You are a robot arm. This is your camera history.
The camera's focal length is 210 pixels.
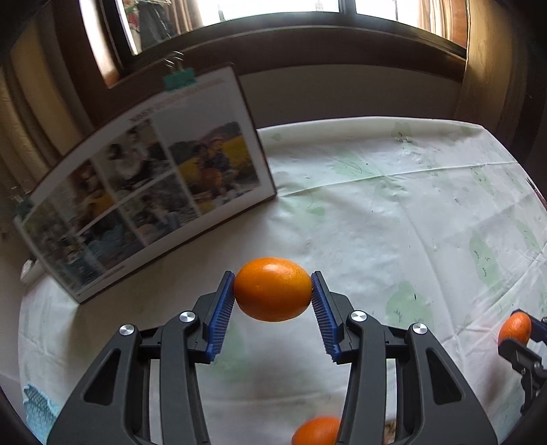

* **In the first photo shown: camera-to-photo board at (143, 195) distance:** 16.5cm
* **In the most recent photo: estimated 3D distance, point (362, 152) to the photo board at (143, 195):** 25.9cm
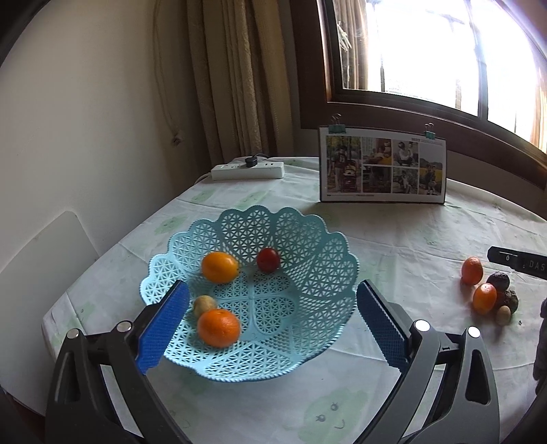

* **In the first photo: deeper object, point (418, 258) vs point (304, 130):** point (304, 130)
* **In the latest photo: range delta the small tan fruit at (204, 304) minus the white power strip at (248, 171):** -31.1cm
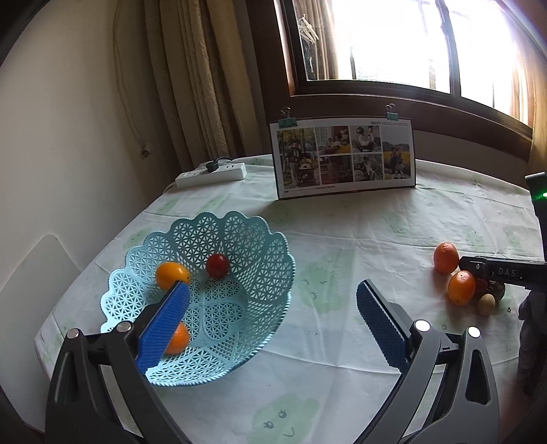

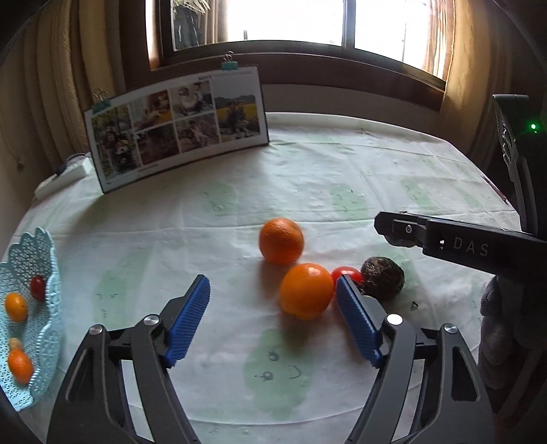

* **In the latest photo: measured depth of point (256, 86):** 29.0cm
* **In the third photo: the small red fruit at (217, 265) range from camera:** 24.1cm
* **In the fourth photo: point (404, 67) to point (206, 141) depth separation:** 28.3cm
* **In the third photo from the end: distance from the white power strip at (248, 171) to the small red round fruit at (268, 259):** 31.4cm
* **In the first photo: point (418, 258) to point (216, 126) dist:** 21.7cm
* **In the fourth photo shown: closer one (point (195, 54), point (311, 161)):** point (311, 161)
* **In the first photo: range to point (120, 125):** 12.7cm
